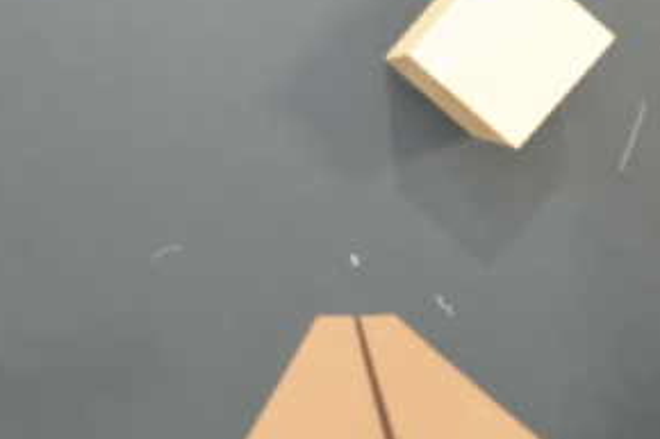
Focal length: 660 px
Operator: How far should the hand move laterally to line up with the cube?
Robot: 3.0 cm right
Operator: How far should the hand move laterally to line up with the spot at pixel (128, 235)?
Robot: 5.2 cm left
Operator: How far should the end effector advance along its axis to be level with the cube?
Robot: about 1.9 cm
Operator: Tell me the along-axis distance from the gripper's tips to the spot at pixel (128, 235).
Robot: about 4.4 cm
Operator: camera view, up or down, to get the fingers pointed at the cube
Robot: up
